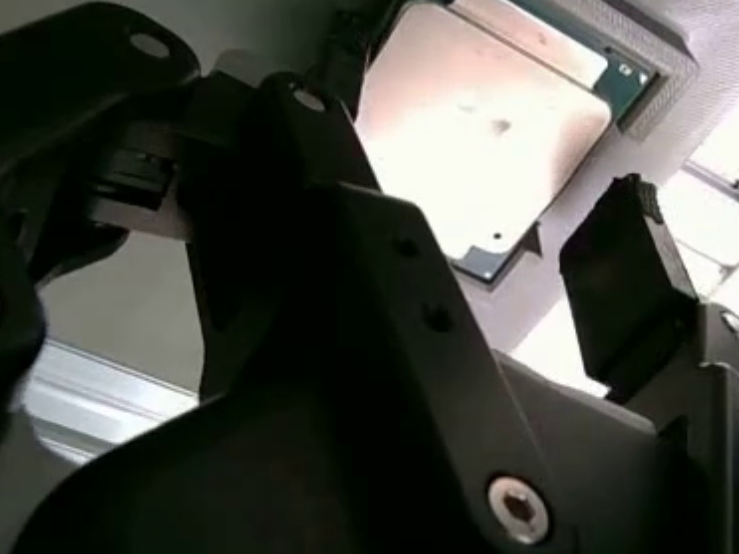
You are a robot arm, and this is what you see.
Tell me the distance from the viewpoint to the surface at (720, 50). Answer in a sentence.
From the viewpoint of this photo, the surface at (720, 50) is 14.2 centimeters away.
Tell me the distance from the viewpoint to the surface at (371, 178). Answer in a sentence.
From the viewpoint of this photo, the surface at (371, 178) is 10.2 centimeters away.
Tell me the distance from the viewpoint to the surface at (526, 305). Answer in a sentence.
From the viewpoint of this photo, the surface at (526, 305) is 18.2 centimeters away.
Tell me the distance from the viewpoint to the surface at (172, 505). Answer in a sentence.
From the viewpoint of this photo, the surface at (172, 505) is 6.3 centimeters away.
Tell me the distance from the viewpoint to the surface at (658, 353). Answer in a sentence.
From the viewpoint of this photo, the surface at (658, 353) is 12.1 centimeters away.
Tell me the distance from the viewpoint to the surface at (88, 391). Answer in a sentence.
From the viewpoint of this photo, the surface at (88, 391) is 22.0 centimeters away.
